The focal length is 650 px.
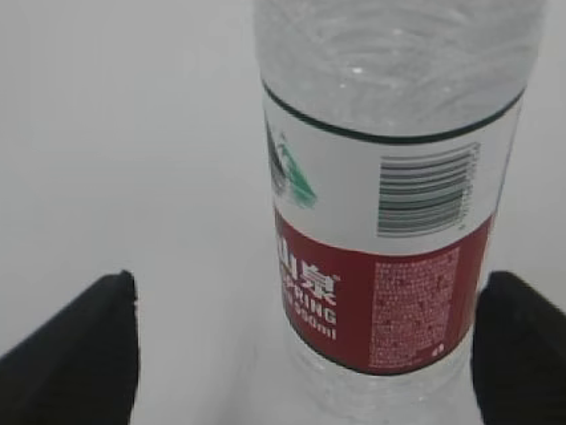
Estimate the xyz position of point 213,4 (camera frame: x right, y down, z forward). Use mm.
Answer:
(-47, -139, 428)

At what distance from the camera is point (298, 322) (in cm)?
19.7

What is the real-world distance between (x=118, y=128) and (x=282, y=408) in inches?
7.05

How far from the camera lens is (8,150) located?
0.33m

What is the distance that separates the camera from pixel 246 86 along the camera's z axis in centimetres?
36.0

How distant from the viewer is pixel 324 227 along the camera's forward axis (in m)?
0.16

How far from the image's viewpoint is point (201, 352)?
24.3cm

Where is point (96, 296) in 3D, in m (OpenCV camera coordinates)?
(-0.030, 0.013, 0.107)

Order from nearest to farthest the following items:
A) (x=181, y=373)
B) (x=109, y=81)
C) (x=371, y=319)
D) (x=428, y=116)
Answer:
(x=428, y=116)
(x=371, y=319)
(x=181, y=373)
(x=109, y=81)

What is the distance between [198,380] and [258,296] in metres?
0.04

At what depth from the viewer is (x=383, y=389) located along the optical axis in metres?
0.20

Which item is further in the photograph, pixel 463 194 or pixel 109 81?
pixel 109 81

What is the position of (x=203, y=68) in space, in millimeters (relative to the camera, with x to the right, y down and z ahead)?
(-46, -84, 375)

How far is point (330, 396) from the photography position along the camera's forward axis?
0.705ft

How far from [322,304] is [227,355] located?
0.07 meters

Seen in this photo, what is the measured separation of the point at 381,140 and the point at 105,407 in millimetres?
71

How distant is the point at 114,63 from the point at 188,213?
0.455 ft

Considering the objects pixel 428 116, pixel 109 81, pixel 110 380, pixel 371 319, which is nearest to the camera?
pixel 110 380

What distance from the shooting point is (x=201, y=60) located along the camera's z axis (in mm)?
382

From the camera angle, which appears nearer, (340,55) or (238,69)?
(340,55)

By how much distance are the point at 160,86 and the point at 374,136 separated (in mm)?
254

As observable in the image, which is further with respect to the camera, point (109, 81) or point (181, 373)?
point (109, 81)

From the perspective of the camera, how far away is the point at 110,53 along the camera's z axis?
39.1 centimetres
